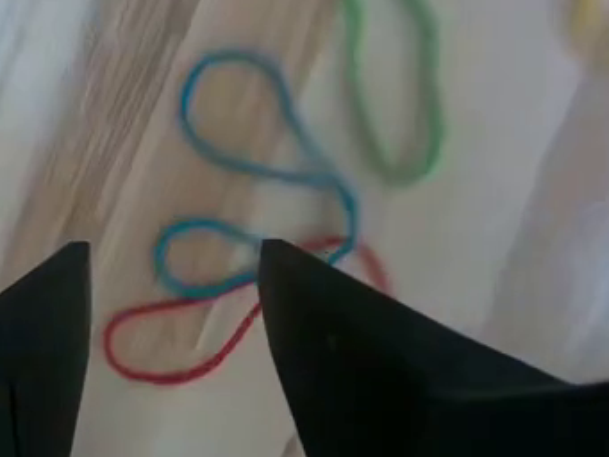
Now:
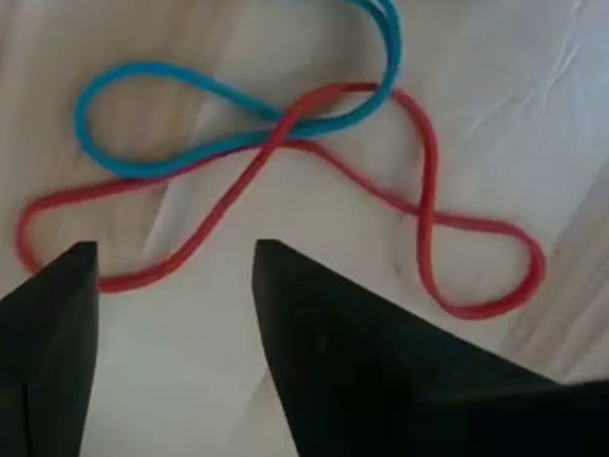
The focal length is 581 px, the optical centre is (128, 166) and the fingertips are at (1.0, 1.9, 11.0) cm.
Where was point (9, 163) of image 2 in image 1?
[107, 286]
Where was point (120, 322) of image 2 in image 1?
[170, 411]
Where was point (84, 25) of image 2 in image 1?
[165, 195]
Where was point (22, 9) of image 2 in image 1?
[128, 181]
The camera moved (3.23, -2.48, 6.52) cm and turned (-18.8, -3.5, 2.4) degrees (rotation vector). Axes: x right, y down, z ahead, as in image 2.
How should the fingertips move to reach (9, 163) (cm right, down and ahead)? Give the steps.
Match in image 1: (107, 286)
Lens distortion: small
With the camera's turn undone = (107, 286) rotated by (18.8, 3.5, -2.4) degrees = (144, 93)
Shift in x = 144 - 9 = 135 px
Pixels from centre = 144 - 128 = 16 px
Depth = (focal length × move right - pixels from centre × move ahead) / shift = (581 × 3.23 - 16 × 6.52) / 135 = (1876.63 - 104.32) / 135 = 1772.31 / 135 = 13.1 cm
Right of the camera = (x - centre x) × depth / focal length = (9 - 128) × 13.1 / 581 = -2.7 cm
Down from the camera = (y - centre y) × depth / focal length = (163 - 166) × 13.1 / 581 = -0.1 cm
Offset = (right, down, depth) - fingertips = (-2.7, -0.1, 13.1) - (1.0, 1.9, 11.0) = (-3.7, -2.0, 2.1) cm
Between the fingers? no
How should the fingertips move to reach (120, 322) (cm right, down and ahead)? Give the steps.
Match in image 1: (170, 411)
Lens distortion: small
With the camera's turn undone = (170, 411) rotated by (18.8, 3.5, -2.4) degrees = (207, 206)
Shift in y = 206 - 322 = -116 px
Pixels from centre = 206 - 166 = 40 px
Depth = (focal length × move down - pixels from centre × move ahead) / shift = (581 × (-2.48) - 40 × 6.52) / (-116) = (-1440.88 - 260.8) / (-116) = -1701.68 / (-116) = 14.7 cm
Right of the camera = (x - centre x) × depth / focal length = (120 - 128) × 14.7 / 581 = -0.2 cm
Down from the camera = (y - centre y) × depth / focal length = (322 - 166) × 14.7 / 581 = 3.9 cm
Offset = (right, down, depth) - fingertips = (-0.2, 3.9, 14.7) - (1.0, 1.9, 11.0) = (-1.2, 2.0, 3.7) cm
Between the fingers? no
